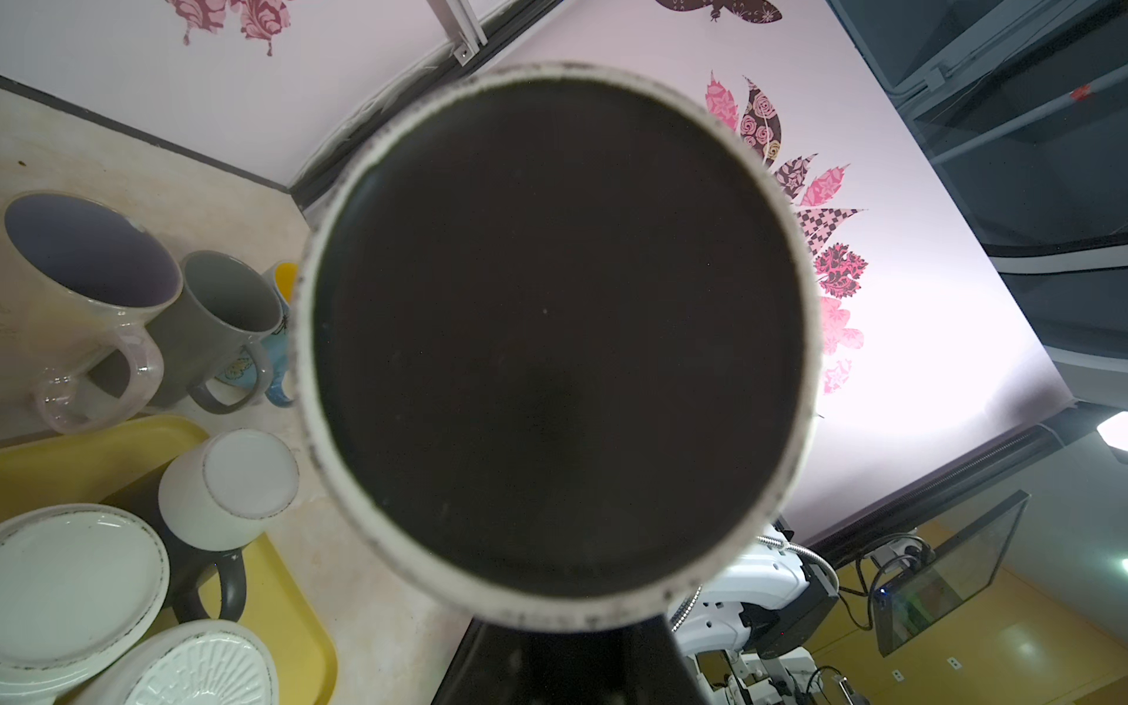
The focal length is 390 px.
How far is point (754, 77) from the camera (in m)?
0.677
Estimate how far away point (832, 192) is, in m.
0.670
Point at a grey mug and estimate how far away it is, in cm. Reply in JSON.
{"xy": [244, 299], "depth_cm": 37.2}
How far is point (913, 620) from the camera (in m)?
0.631
